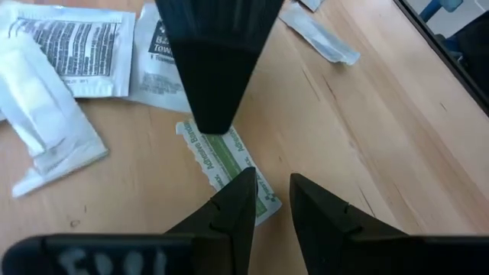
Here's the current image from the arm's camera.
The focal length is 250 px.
For the tool tip to get to the green-striped strip at 228,162, move it 18 mm to the left, 9 mm up and 2 mm forward.
